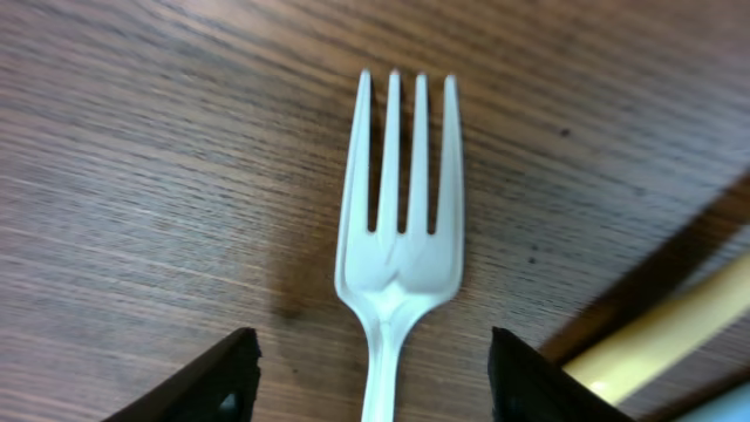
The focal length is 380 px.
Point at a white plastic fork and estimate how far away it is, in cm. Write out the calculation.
Location: (400, 270)
Opposite edges: (338, 244), (463, 251)
Size in pixels = sqrt((463 - 338)**2 + (251 - 244)**2) = 125 px
Actual size ~ 3.3 cm
Depth = focal length * actual size / size in pixels = 380 * 3.3 / 125 = 10.0 cm
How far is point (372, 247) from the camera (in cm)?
9.7
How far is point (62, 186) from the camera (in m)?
0.094
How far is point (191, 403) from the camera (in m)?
0.063
